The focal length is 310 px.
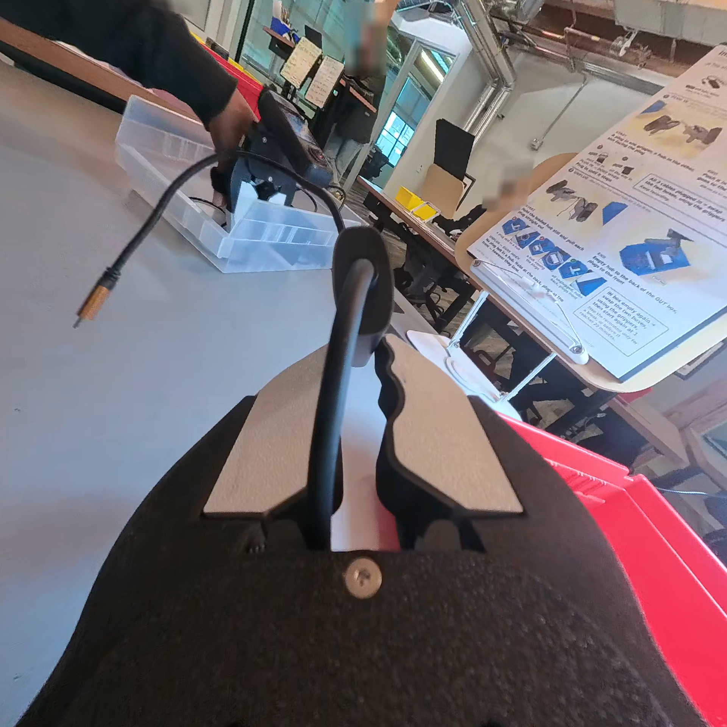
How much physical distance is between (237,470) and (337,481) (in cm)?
18.0

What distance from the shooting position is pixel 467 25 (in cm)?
356.3

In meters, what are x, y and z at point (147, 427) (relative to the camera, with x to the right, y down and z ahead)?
(-0.142, 0.042, 0.201)

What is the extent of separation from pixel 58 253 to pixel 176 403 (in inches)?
7.17

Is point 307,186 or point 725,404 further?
point 725,404

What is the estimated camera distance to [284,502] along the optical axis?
0.07 m

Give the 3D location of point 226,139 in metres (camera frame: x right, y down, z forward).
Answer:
(-0.163, -0.266, 0.363)

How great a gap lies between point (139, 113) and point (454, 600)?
0.54 meters

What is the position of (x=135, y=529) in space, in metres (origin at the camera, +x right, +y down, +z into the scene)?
(-0.045, 0.033, 0.060)

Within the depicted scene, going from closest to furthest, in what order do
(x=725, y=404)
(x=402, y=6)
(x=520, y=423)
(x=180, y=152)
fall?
(x=520, y=423)
(x=180, y=152)
(x=725, y=404)
(x=402, y=6)

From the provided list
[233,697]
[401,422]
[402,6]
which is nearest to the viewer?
[233,697]

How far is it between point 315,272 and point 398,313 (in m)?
0.18

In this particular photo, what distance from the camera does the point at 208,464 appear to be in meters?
0.07

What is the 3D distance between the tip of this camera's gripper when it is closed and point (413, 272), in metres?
2.43

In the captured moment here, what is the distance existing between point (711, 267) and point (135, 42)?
66.4 cm

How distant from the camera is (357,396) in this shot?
34.6 centimetres

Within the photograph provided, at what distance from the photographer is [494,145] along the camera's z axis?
14.790 ft

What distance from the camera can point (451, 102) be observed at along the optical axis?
445.2cm

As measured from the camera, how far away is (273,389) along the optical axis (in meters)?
0.10

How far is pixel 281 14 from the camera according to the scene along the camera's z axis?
2971 mm

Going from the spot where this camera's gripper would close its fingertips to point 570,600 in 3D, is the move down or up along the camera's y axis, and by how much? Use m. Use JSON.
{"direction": "down", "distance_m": 0.047}

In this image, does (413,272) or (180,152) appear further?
(413,272)

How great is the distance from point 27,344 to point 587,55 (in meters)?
5.12

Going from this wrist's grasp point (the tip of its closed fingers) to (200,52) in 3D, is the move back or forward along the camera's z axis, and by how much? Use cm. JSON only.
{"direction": "forward", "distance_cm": 17.9}

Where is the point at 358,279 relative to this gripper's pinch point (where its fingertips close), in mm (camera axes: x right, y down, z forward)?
(-1, -14, -62)

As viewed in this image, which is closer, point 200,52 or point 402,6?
point 200,52

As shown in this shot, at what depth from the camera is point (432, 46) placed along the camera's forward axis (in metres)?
4.48
